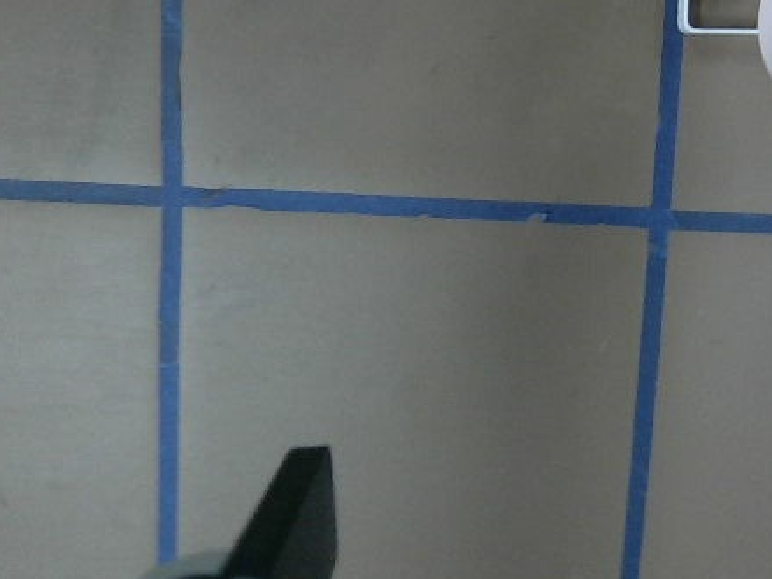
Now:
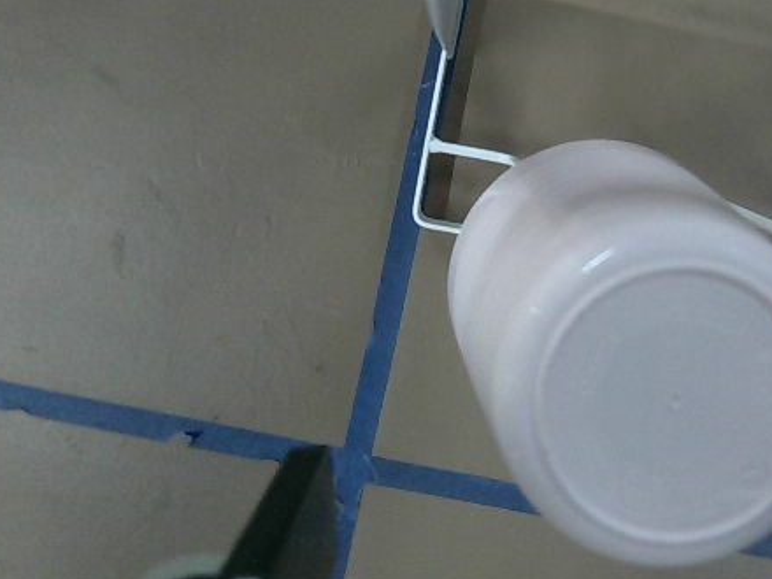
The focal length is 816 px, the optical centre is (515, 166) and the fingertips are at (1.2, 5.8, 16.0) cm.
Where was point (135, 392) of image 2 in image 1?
[501, 188]
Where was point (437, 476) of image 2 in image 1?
[719, 217]
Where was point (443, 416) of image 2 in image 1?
[717, 173]
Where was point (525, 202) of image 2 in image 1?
out of view
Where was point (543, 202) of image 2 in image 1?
out of view
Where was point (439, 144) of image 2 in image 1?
out of view
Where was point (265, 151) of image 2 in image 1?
[566, 2]
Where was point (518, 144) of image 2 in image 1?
out of view
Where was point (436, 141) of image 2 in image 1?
out of view
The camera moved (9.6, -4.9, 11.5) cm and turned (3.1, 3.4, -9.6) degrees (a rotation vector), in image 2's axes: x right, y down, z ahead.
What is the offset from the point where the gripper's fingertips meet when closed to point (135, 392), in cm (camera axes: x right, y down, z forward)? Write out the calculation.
Match in image 1: (501, 188)
Lens distortion: small
With the camera's turn undone = (501, 188) rotated by (-3.1, -3.4, 9.6) degrees = (445, 225)
Parallax in x = 445 - 135 = 310 px
Pixels from centre = 445 - 515 = -70 px
Depth = (focal length * move right - pixels from centre * move ahead) / parallax = (816 * 9.6 - (-70) * 11.5) / 310 = (7833.6 - (-805)) / 310 = 8638.6 / 310 = 27.9 cm
Right of the camera = (x - centre x) * depth / focal length = (135 - 515) * 27.9 / 816 = -13.0 cm
Down from the camera = (y - centre y) * depth / focal length = (392 - 166) * 27.9 / 816 = 7.7 cm
From the fingertips = (right, down, depth) - fingertips = (-13.0, 7.7, 27.9) - (1.2, 5.8, 16.0) = (-14.2, 1.9, 11.9) cm
Between the fingers? no
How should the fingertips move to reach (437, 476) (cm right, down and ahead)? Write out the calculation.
Match in image 1: (719, 217)
Lens distortion: small
With the camera's turn undone = (719, 217) rotated by (-3.1, -3.4, 9.6) degrees = (655, 290)
Parallax in x = 655 - 437 = 218 px
Pixels from centre = 655 - 515 = 140 px
Depth = (focal length * move right - pixels from centre * move ahead) / parallax = (816 * 9.6 - 140 * 11.5) / 218 = (7833.6 - 1610) / 218 = 6223.6 / 218 = 28.5 cm
Right of the camera = (x - centre x) * depth / focal length = (437 - 515) * 28.5 / 816 = -2.7 cm
Down from the camera = (y - centre y) * depth / focal length = (476 - 166) * 28.5 / 816 = 10.8 cm
From the fingertips = (right, down, depth) - fingertips = (-2.7, 10.8, 28.5) - (1.2, 5.8, 16.0) = (-3.9, 5.0, 12.5) cm
Between the fingers? no
